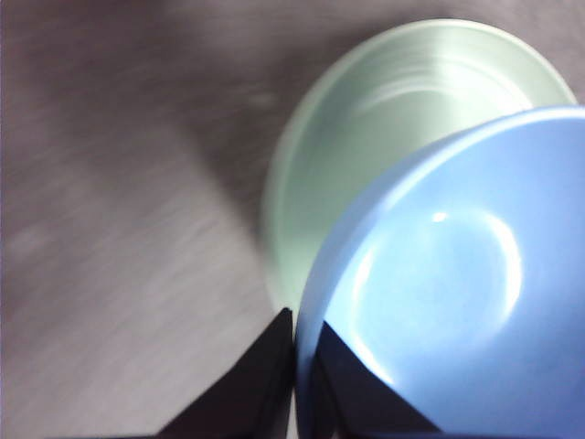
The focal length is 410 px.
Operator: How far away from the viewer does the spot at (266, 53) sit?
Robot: It's roughly 9 inches from the lens.
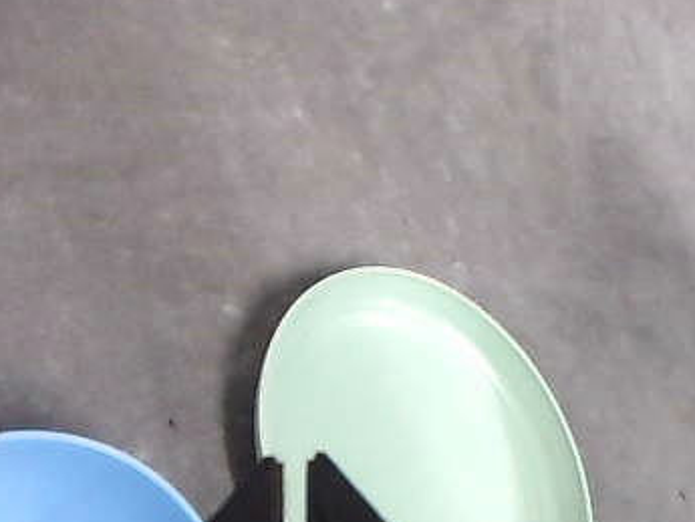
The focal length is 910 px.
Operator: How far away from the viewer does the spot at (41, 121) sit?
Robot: It's roughly 17 inches from the lens.
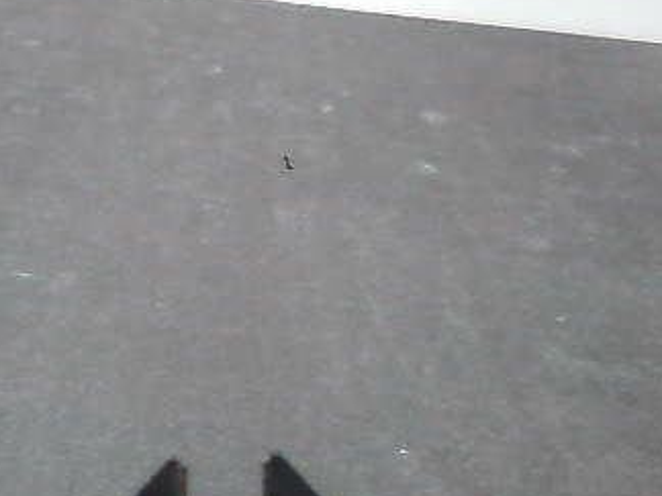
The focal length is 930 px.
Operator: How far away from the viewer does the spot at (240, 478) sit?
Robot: It's roughly 11 inches from the lens.
